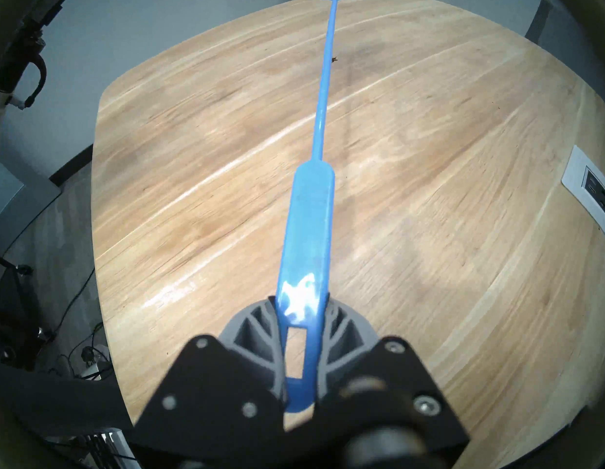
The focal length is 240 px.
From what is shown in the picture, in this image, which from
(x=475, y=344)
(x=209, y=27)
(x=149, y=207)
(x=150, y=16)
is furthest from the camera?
(x=209, y=27)

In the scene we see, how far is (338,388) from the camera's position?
0.201 ft

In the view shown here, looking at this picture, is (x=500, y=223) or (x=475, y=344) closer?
(x=475, y=344)

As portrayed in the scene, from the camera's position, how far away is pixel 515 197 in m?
0.21

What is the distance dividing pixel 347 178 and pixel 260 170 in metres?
0.10

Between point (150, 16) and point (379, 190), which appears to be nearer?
point (379, 190)

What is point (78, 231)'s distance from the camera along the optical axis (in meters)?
1.22

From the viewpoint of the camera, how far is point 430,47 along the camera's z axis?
1.198 ft

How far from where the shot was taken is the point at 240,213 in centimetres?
23.1

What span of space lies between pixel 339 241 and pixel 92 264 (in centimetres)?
148.1

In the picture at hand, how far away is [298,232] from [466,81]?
39.1cm

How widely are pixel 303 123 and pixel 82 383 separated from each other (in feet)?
1.83

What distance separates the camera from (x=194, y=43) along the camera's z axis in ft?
1.54

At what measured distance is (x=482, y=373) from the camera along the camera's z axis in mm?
148

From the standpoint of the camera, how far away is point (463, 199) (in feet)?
0.71

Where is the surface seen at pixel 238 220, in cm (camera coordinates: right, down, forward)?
(-6.2, -1.4, 22.8)

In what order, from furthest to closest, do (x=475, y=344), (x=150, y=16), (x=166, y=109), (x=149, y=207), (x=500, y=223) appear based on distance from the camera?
(x=150, y=16) > (x=166, y=109) > (x=149, y=207) > (x=500, y=223) > (x=475, y=344)

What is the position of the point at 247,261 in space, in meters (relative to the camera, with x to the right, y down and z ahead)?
(-0.048, 0.024, 0.207)

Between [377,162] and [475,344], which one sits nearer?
[475,344]

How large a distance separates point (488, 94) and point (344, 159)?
0.26 m

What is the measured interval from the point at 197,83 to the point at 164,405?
17.94 inches

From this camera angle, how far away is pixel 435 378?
0.499ft

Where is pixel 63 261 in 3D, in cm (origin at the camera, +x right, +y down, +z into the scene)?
(-140.7, 16.6, 113.4)
